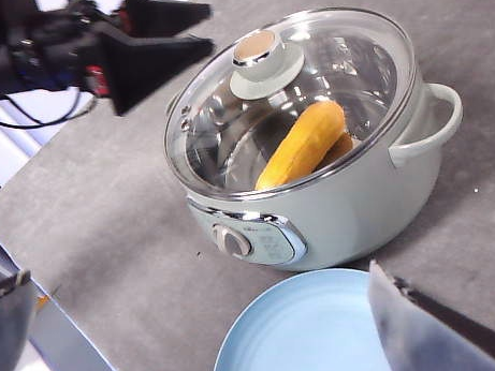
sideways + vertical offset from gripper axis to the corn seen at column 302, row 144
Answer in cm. right 9.5 and down 5.6
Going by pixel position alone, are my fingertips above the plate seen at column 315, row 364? yes
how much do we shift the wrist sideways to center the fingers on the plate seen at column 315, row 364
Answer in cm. right 1.9
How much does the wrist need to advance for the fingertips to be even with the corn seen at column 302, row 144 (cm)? 34.1
